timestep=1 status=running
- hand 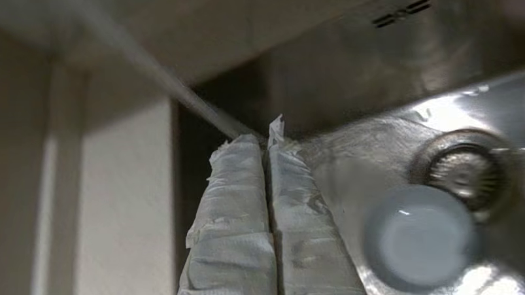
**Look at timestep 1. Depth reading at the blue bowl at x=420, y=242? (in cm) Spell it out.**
fifty centimetres

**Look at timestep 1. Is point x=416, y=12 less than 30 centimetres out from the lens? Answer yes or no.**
no

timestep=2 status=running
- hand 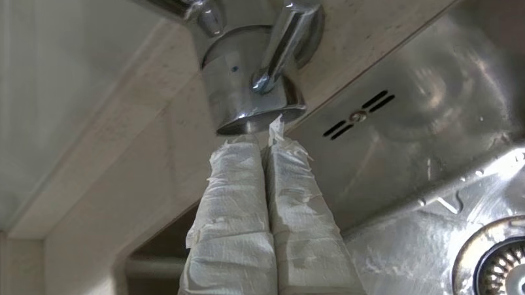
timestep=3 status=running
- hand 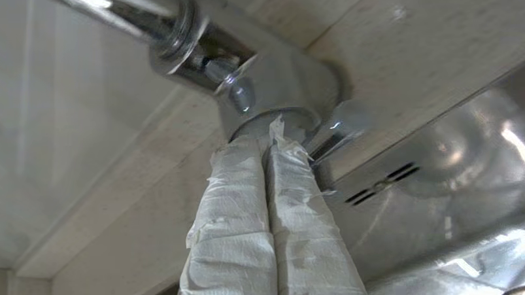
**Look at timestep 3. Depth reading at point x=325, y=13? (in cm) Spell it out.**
twenty-eight centimetres

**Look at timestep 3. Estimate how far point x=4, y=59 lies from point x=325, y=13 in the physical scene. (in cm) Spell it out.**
twenty-one centimetres

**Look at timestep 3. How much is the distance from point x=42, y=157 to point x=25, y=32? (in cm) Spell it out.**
thirteen centimetres

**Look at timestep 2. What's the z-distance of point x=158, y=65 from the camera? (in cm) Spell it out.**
thirty-three centimetres

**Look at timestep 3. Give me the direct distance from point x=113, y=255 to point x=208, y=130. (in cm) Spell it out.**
seventeen centimetres

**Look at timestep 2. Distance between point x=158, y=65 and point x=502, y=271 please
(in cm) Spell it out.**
thirty-three centimetres

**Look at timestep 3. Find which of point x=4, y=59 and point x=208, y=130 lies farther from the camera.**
point x=208, y=130

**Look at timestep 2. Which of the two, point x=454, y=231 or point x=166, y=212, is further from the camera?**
point x=454, y=231

